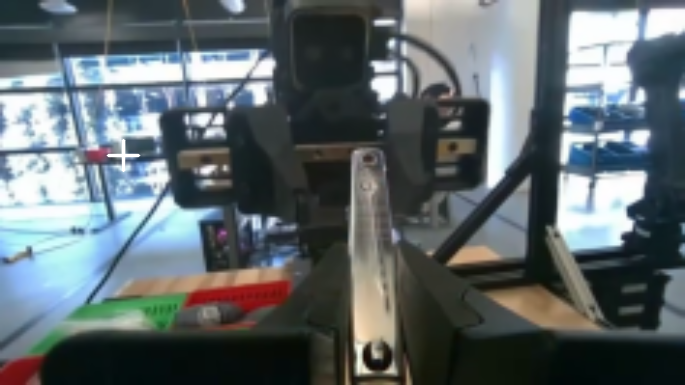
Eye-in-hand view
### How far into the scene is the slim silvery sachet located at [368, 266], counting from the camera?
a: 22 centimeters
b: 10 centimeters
b

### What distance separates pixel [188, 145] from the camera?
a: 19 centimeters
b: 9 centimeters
a

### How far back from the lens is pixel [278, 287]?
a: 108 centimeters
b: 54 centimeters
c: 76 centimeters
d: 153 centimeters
b

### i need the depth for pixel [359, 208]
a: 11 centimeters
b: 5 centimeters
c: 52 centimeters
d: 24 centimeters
a

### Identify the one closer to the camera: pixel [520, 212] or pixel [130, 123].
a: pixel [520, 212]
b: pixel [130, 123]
a

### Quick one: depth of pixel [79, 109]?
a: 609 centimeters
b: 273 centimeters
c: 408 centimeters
c

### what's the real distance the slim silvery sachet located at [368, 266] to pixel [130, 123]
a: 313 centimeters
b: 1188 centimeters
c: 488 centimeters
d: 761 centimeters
c

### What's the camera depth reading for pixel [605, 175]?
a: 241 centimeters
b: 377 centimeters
b

